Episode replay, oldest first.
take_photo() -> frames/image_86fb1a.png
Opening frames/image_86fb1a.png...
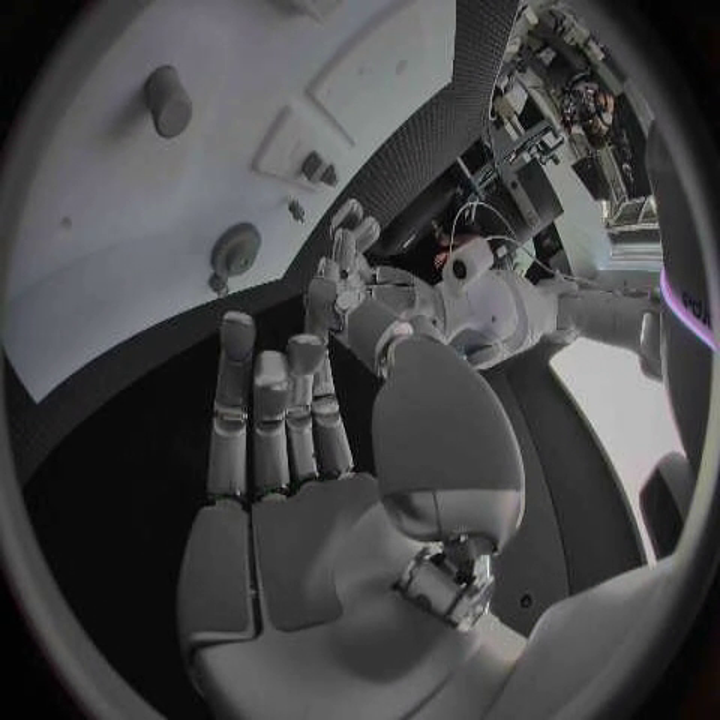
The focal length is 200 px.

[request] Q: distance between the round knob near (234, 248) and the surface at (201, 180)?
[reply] approximately 80 mm
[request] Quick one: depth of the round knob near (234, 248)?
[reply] approximately 177 mm
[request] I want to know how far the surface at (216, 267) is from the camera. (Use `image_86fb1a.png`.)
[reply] approximately 178 mm
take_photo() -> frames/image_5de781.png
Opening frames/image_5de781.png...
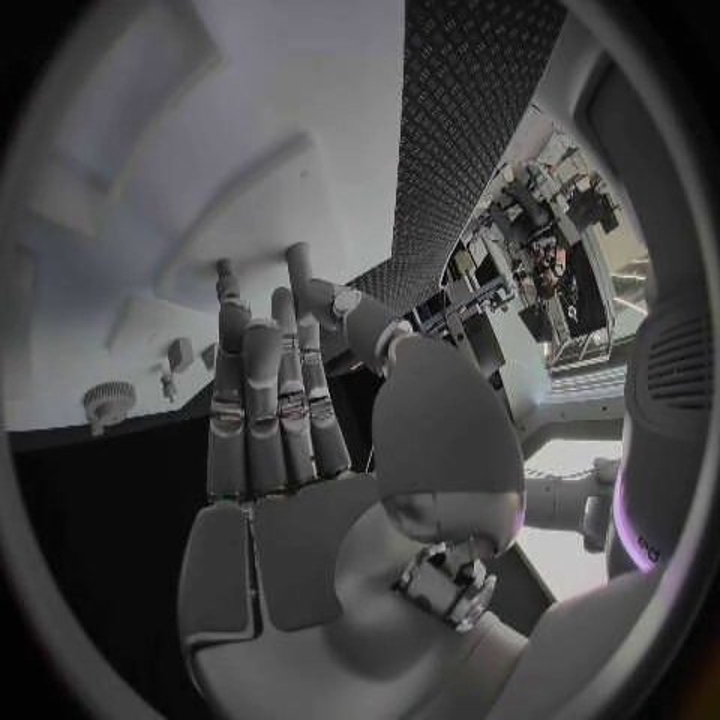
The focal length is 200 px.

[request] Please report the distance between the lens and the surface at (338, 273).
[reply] approximately 195 mm
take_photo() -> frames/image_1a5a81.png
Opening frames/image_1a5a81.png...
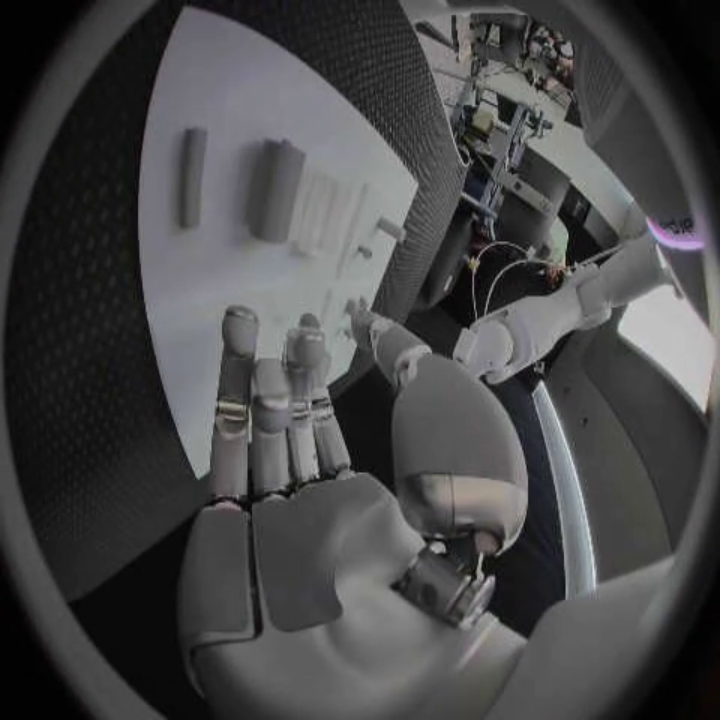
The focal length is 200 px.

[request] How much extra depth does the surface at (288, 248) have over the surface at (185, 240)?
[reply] approximately 82 mm
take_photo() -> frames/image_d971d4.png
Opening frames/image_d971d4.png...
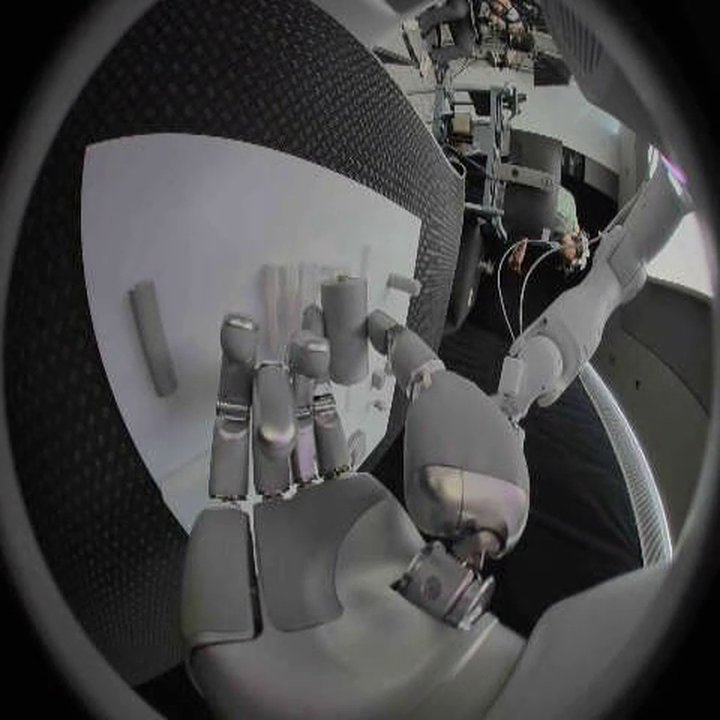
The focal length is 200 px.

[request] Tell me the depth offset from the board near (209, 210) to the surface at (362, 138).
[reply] approximately 69 mm
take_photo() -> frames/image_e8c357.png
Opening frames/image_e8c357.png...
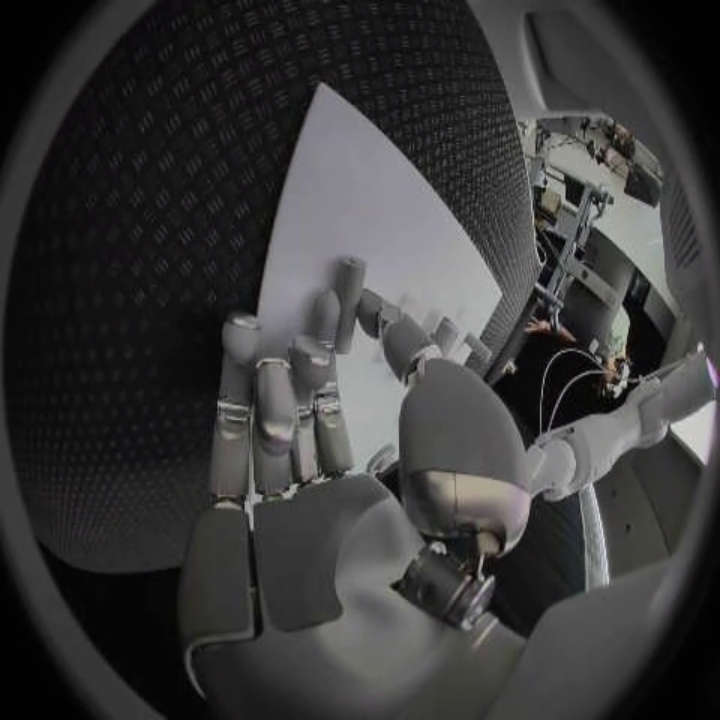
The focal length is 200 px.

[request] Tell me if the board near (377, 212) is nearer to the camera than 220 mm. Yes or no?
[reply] yes
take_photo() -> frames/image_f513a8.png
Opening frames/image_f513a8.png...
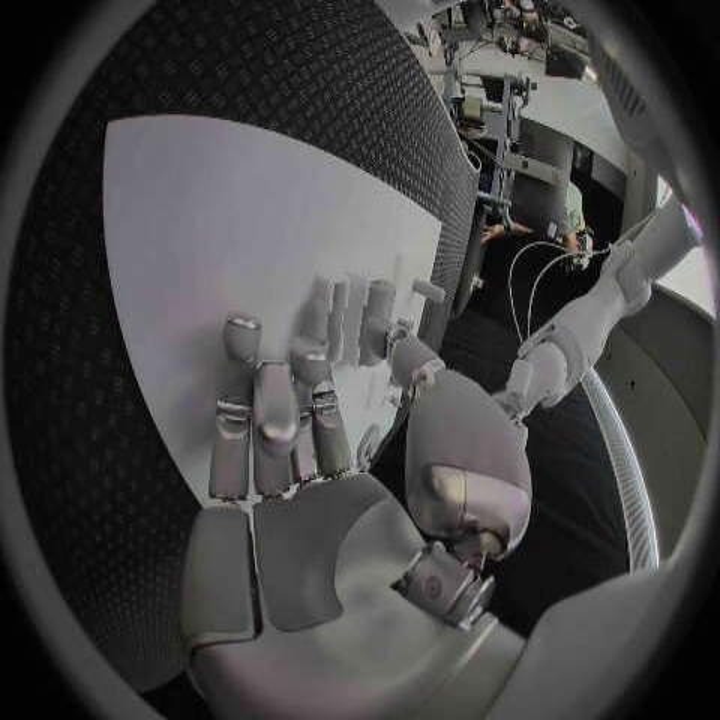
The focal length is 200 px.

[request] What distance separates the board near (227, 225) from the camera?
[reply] approximately 72 mm
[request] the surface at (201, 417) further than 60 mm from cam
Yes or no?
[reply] yes
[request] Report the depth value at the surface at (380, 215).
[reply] approximately 157 mm
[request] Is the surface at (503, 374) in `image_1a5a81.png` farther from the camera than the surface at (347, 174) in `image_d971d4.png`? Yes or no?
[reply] yes
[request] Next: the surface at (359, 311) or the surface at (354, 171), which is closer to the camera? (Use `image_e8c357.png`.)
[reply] the surface at (354, 171)
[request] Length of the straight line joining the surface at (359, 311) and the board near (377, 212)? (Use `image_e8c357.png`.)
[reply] approximately 51 mm
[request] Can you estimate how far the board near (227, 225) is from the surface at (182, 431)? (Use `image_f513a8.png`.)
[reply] approximately 86 mm
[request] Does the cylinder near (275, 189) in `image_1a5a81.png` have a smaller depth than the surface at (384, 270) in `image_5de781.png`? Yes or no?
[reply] yes
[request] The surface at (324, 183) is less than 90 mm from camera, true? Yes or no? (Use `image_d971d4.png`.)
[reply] no
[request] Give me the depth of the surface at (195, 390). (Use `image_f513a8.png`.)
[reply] approximately 84 mm
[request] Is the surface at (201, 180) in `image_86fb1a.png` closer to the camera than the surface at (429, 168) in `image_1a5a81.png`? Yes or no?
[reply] yes
